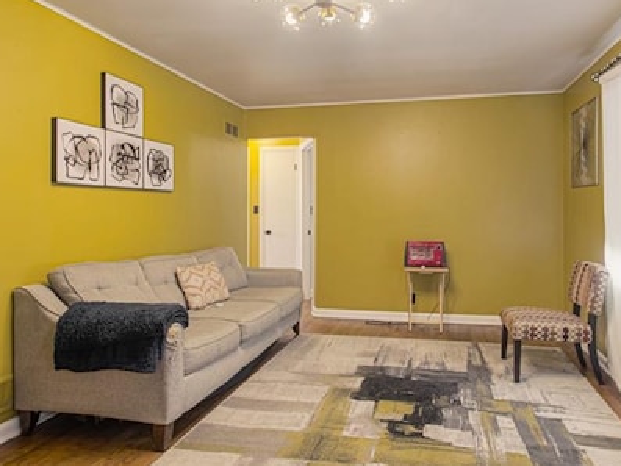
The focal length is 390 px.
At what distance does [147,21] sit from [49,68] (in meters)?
0.64

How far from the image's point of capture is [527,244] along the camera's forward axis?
3843 millimetres

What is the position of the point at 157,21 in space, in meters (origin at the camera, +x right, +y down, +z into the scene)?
(-0.96, -1.39, 2.64)

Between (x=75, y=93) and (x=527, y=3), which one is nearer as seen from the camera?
(x=527, y=3)

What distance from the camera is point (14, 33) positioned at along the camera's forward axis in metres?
2.38

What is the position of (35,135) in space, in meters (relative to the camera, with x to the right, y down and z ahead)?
(-1.54, -0.58, 2.52)

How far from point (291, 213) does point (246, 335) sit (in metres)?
3.02

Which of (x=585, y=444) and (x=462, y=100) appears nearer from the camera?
(x=585, y=444)

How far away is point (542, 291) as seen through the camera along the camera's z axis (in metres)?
3.84

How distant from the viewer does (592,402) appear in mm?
2300

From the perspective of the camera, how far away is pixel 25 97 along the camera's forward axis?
96.8 inches

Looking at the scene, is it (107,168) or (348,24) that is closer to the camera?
(348,24)

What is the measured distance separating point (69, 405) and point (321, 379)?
1.45 meters

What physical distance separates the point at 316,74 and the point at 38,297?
2.55 metres

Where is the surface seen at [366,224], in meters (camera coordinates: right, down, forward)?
(0.69, -0.11, 4.41)

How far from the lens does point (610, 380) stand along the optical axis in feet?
8.33

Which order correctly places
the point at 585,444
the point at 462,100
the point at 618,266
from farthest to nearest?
1. the point at 462,100
2. the point at 618,266
3. the point at 585,444

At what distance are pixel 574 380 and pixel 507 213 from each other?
71.9 inches

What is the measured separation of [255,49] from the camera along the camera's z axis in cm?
297

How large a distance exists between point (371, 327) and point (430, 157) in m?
1.96

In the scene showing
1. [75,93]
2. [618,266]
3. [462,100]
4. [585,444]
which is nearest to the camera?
[585,444]

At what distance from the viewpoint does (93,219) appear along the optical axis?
2.92 m

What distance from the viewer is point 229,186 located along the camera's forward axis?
450cm
